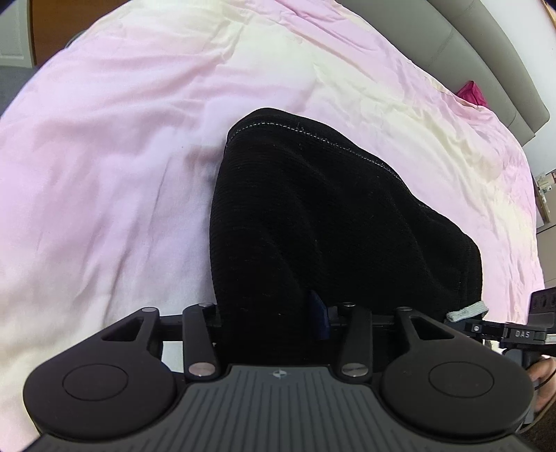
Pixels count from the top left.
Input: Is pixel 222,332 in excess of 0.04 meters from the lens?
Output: Yes.
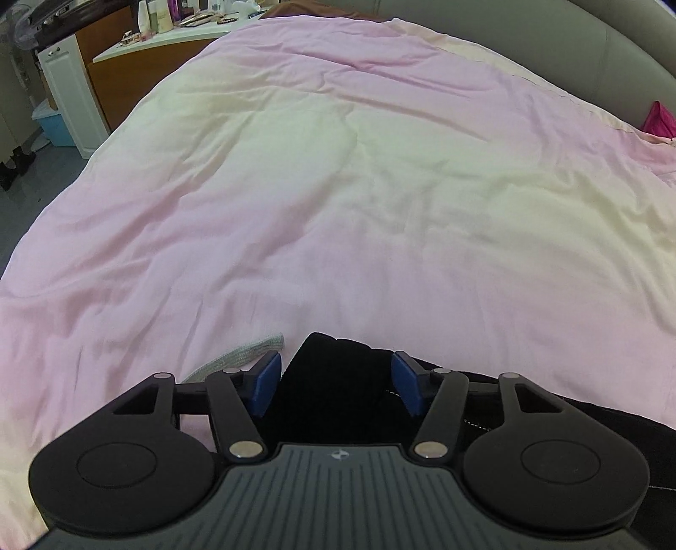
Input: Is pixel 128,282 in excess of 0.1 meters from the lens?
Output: Yes.
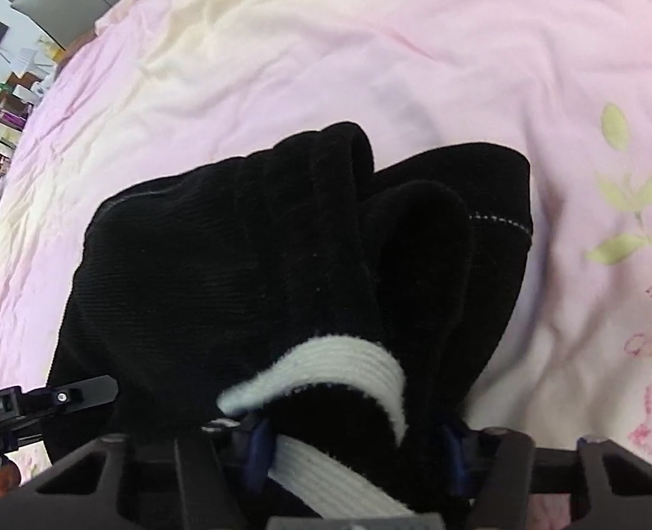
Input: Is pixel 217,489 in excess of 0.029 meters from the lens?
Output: Yes.
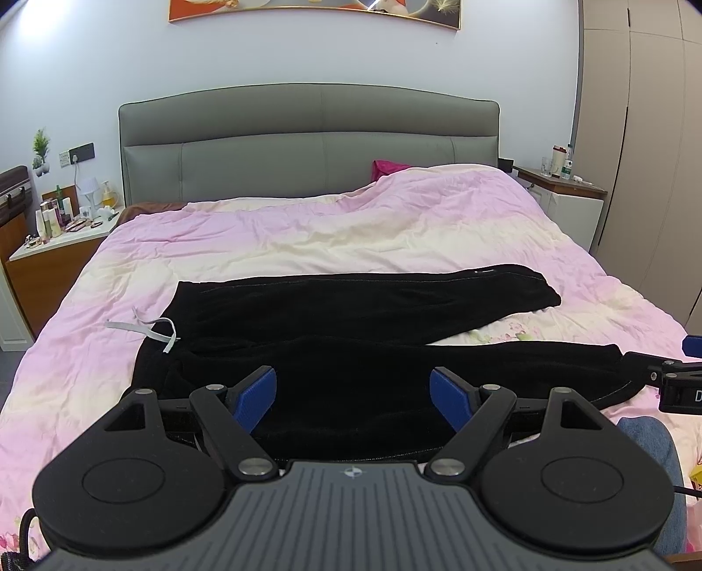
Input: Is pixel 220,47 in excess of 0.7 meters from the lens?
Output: Yes.
